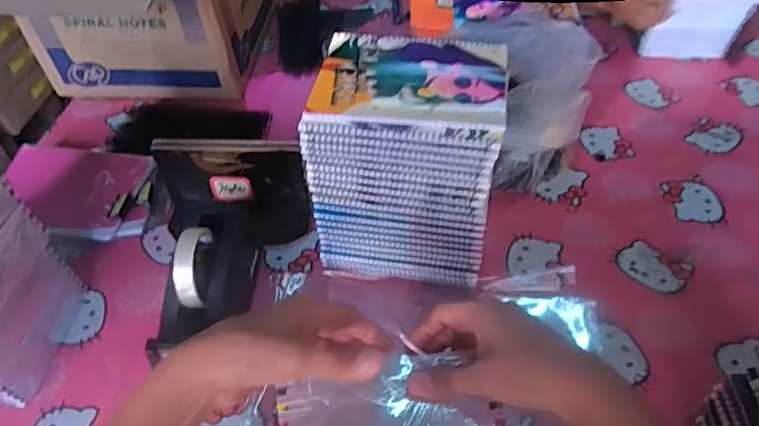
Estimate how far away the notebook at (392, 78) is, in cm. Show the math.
Edges: (319, 71), (507, 91)
Real span ≈ 19.7 cm
Apparent span = √((507 - 319)² + (91 - 71)²) = 189 px
Focal length ≈ 540 px
Depth = focal length · real span / apparent span = 540 · 19.7 / 189 = 56.3 cm
